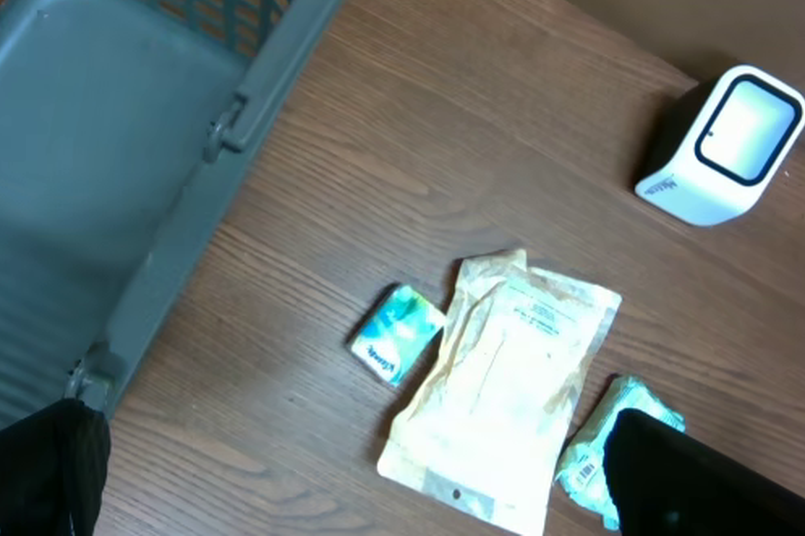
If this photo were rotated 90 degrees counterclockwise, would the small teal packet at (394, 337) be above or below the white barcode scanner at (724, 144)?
below

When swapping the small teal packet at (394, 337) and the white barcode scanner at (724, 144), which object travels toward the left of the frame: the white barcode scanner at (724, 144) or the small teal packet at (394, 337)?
the white barcode scanner

